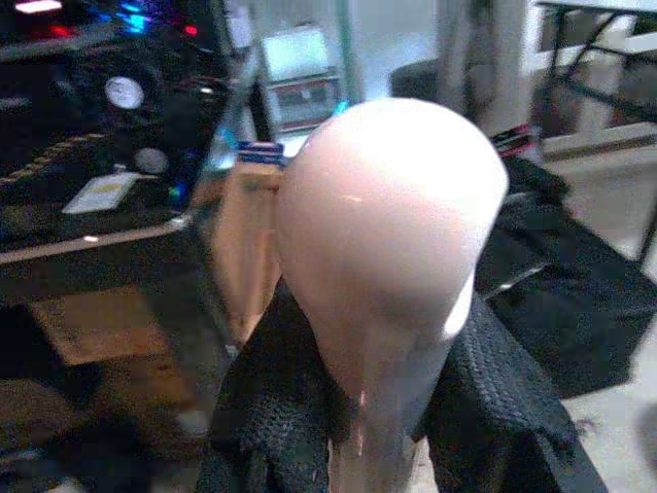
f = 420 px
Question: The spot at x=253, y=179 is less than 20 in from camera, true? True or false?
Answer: False.

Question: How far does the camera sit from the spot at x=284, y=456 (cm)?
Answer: 5.5 cm.

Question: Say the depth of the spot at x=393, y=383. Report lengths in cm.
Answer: 6.0 cm.

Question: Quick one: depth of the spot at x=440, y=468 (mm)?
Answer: 73 mm.

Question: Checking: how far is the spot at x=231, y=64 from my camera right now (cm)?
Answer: 95.3 cm.

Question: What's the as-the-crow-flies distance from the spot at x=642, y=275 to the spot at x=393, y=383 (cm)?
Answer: 110.7 cm.

